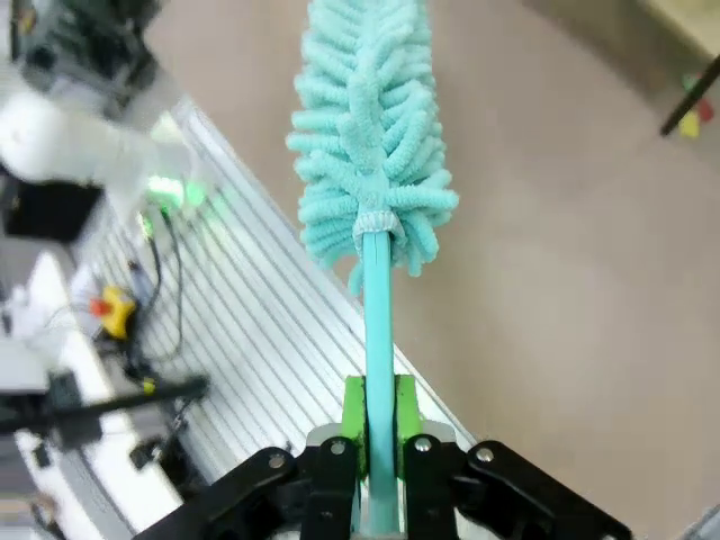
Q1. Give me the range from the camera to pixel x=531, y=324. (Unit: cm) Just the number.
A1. 39.6

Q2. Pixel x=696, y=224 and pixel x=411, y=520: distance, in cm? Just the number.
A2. 45.7

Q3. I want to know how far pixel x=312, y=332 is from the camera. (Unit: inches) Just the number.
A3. 24.8

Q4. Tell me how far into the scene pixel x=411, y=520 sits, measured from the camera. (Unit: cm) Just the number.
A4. 7.7

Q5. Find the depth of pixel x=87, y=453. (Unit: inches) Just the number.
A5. 27.0

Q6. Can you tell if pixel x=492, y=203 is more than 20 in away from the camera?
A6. No.

